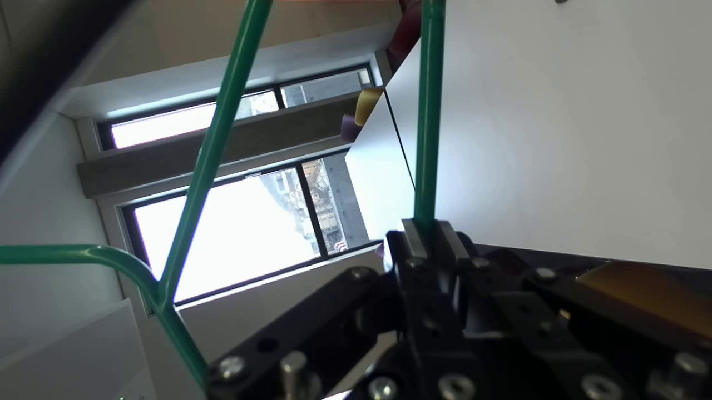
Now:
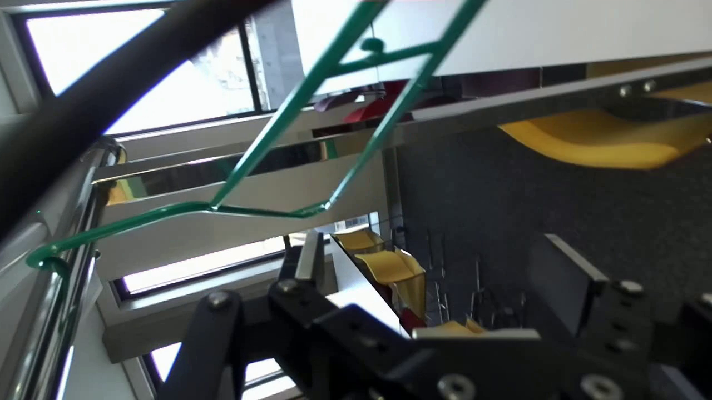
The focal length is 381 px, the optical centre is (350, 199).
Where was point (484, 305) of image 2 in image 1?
out of view
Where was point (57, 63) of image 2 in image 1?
[155, 238]
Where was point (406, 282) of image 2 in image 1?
out of view
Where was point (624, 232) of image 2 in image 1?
out of view
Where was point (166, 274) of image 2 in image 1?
out of view
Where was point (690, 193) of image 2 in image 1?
out of view
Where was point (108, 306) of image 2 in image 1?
out of view
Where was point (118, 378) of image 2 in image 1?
out of view
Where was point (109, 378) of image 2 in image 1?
out of view
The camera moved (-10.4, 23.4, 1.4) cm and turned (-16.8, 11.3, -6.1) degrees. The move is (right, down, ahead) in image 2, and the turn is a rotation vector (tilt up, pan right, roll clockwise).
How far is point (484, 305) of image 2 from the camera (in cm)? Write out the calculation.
Match in image 1: out of view, so can't triangulate
Estimated depth ≈ 250.0 cm
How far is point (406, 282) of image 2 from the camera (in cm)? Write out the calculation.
Match in image 1: out of view, so can't triangulate
Estimated depth ≈ 244.7 cm
